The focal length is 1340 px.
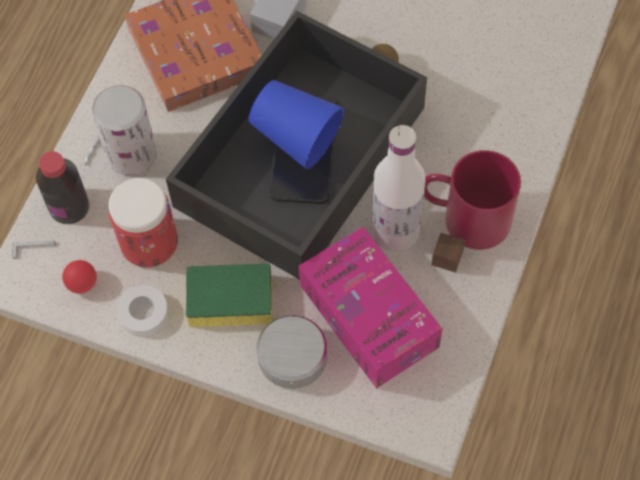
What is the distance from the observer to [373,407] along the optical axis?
159.8 cm

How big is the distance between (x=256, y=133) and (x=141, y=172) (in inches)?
6.29

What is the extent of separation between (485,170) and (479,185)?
1.57 inches

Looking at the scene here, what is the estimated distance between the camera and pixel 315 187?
1720 millimetres

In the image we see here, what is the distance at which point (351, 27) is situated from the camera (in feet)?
6.047

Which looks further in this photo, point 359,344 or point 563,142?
point 563,142

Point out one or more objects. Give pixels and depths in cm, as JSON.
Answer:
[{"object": "jar", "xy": [143, 222], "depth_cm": 158.9}, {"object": "box", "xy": [370, 307], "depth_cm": 158.9}]

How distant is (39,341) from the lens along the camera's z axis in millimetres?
2664

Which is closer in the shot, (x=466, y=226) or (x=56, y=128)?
(x=466, y=226)

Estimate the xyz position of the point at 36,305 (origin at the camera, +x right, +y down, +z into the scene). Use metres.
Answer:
(-0.353, 0.082, 1.665)

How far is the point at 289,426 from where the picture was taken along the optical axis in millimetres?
2576

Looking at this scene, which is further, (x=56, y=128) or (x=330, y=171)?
(x=56, y=128)

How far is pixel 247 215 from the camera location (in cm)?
171.3

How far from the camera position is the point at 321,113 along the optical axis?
166.6 cm

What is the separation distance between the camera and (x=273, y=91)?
5.532ft

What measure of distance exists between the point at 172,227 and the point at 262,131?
17.4 cm

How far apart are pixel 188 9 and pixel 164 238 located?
14.36 inches

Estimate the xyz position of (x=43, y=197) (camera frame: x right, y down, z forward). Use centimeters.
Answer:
(-34.5, -5.3, 166.8)
